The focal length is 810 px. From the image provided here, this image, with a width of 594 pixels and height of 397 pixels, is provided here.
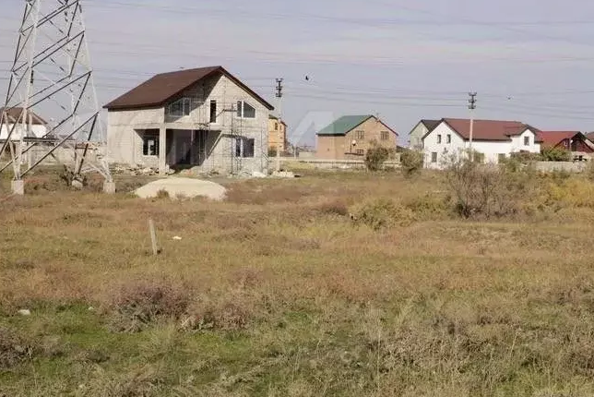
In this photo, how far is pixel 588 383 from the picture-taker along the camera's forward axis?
795 cm

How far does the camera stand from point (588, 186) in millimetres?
30564

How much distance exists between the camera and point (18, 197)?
2691 centimetres

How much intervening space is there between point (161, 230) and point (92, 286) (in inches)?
313

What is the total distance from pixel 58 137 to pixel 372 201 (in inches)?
523

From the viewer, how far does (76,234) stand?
18.5 metres

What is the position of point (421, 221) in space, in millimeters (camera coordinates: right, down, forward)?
(3726, 681, 24613)

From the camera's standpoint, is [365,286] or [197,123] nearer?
[365,286]

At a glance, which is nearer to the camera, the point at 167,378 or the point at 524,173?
the point at 167,378

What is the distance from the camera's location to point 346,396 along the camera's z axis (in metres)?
7.80

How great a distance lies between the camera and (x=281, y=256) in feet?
53.7

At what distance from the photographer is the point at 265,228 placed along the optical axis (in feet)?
69.8

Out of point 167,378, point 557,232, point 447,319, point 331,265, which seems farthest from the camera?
point 557,232

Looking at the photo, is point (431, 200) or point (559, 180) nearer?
point (431, 200)

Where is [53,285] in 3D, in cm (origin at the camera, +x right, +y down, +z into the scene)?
(-364, 131, 1197)

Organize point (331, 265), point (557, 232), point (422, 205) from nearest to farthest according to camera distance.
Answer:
point (331, 265) → point (557, 232) → point (422, 205)

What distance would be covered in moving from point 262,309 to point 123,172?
3727 cm

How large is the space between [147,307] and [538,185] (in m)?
22.3

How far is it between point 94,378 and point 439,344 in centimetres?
387

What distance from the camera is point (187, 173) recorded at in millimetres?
46149

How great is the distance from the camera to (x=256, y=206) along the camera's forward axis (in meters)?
27.9

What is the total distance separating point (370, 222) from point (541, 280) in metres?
9.67

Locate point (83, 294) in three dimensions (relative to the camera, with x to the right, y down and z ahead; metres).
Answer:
(-3.11, 1.39, 11.66)
